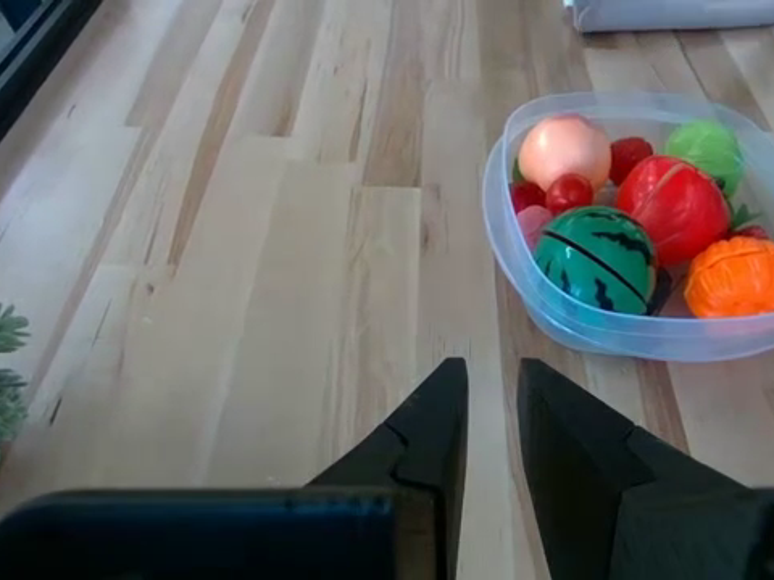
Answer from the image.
[request] In this photo, which way should my eyes move to go from the pink-orange ball @ x=566, y=145 to the light green ball @ x=702, y=144, right or left?
[reply] right
[request] If the photo were rotated 90 degrees clockwise, which would be further left: the dark green striped melon ball @ x=595, y=250 or the pink-orange ball @ x=566, y=145?
[reply] the dark green striped melon ball
[request] Pushing the pink-orange ball @ x=566, y=145 in a straight line until it touches the light green ball @ x=702, y=144: which way does the pink-orange ball @ x=566, y=145 travel in the camera's view, left or right?
[reply] right
[request] Picture a shutter sliding up over the image from the bottom. Which gets covered first: the light green ball @ x=702, y=144 or the toy food @ x=745, y=282?
[reply] the toy food
[request] To slide the dark green striped melon ball @ x=595, y=250 until it touches the toy food @ x=745, y=282, which way, right or left, must the dark green striped melon ball @ x=595, y=250 be pushed as seen in the image?
[reply] right
[request] If the image is read out row by row starting from the top, is the pink-orange ball @ x=566, y=145 reached after the dark green striped melon ball @ x=595, y=250?
[reply] no
